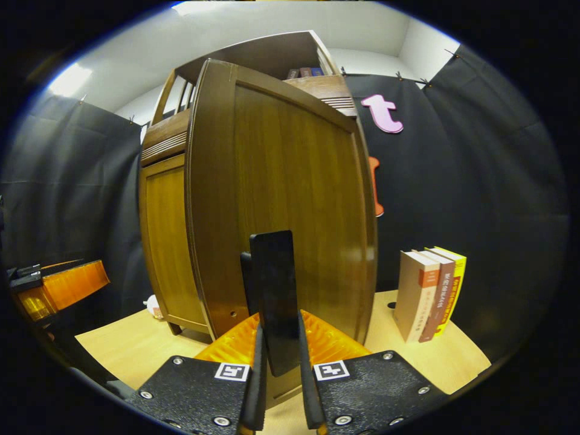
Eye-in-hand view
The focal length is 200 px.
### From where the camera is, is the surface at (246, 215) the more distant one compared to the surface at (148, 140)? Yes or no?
No

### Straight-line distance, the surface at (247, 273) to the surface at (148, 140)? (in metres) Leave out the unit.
0.587

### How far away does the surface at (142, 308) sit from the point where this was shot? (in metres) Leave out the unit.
0.824

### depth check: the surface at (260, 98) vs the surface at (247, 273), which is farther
surface at (260, 98)

